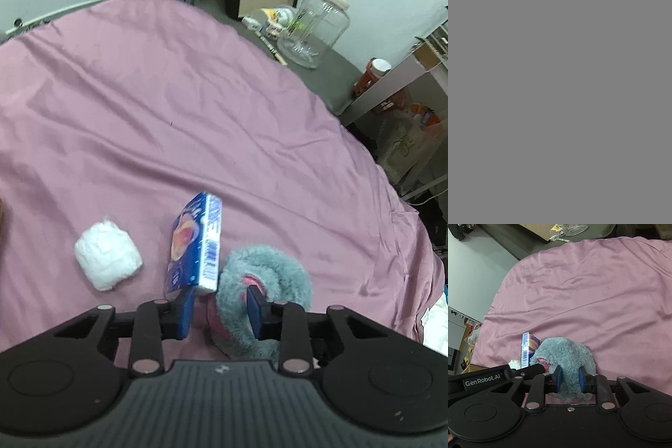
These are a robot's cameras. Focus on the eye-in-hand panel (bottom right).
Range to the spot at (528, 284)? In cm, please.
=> 38.9 cm.
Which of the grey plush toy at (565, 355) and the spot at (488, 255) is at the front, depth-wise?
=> The grey plush toy at (565, 355).
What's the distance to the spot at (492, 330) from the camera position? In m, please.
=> 0.443 m.
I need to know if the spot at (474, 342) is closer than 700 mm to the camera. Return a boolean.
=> False
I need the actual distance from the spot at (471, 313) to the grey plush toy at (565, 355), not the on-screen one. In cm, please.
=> 150.6 cm.
